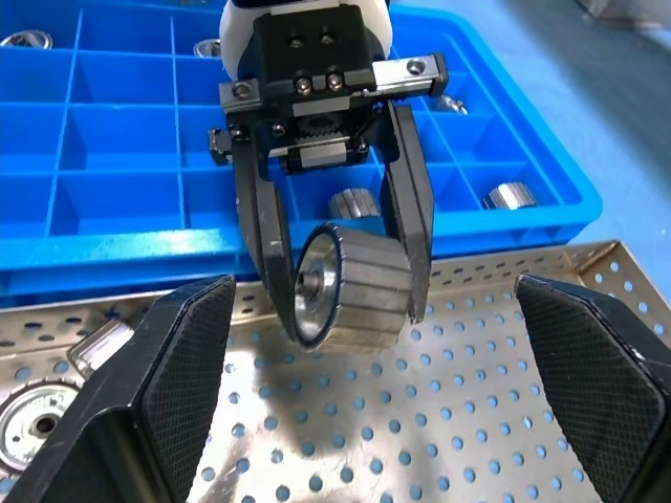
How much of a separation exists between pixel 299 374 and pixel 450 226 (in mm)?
105

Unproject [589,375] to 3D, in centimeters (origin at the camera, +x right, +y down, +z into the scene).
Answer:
(4.7, 2.3, 7.4)

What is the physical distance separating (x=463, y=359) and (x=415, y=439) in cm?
5.2

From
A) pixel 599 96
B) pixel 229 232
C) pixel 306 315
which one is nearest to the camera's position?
pixel 306 315

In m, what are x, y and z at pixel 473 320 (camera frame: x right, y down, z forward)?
(0.083, 0.040, 0.240)

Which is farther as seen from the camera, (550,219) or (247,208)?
(550,219)

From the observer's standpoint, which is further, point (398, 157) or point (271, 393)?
point (271, 393)

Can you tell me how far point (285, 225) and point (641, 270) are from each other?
0.730ft

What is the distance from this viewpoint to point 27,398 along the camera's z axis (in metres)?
0.153

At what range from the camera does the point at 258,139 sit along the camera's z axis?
0.502 feet

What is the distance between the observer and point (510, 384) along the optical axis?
221 mm

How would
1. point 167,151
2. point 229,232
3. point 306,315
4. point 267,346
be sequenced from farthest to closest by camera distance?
1. point 167,151
2. point 267,346
3. point 229,232
4. point 306,315

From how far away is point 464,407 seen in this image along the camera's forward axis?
0.692 ft

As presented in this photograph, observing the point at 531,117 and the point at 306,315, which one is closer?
the point at 306,315

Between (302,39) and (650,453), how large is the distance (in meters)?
0.138

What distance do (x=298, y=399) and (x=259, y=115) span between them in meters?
0.130

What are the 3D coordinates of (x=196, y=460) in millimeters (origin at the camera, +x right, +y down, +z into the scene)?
(-25, 38, 75)

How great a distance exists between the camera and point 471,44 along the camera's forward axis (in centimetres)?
31.6

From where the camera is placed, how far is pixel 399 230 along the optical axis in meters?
0.147

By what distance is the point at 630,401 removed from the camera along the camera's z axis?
0.209 feet

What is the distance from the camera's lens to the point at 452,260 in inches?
8.47

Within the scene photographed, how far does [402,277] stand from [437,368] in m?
0.116

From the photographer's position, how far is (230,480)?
17.3 cm
